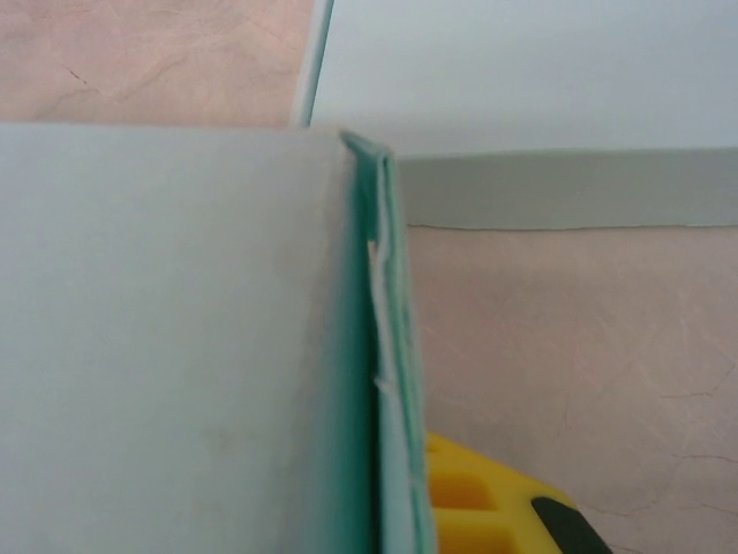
<question>What depth would a depth sensor at the camera report for the teal box at (532, 80)?</question>
<answer>I'd say 12.8 cm.</answer>
<question>Compared with the point at (521, 184), is the point at (20, 37) closer to the camera?</question>
<answer>no</answer>
<question>Is it the point at (519, 75) or the point at (256, 65) that's farther from the camera?</question>
<answer>The point at (256, 65) is more distant.</answer>
